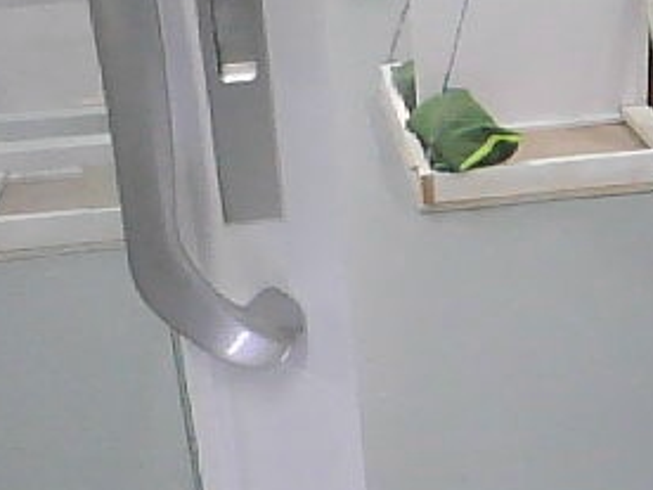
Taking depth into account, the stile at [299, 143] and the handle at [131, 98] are 0.3 feet apart.
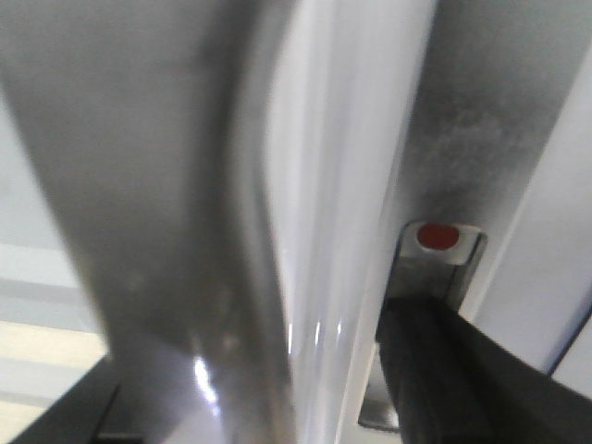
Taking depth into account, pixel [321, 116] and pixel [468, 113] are 0.1 feet apart.
